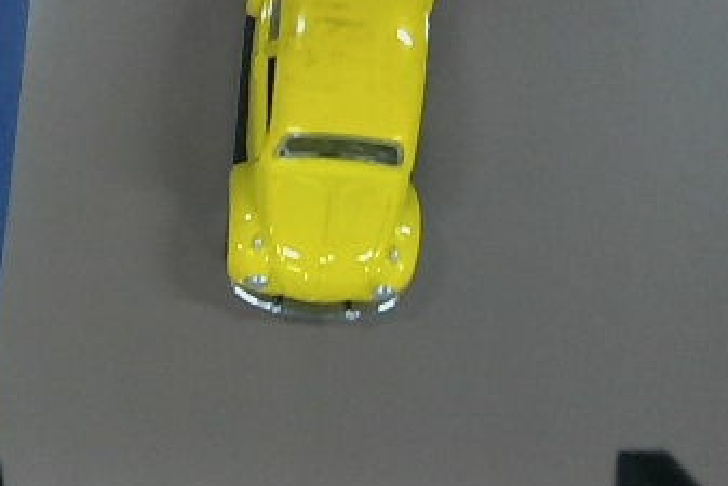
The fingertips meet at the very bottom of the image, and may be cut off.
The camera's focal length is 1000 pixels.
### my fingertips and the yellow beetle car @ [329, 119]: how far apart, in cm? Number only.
9.5

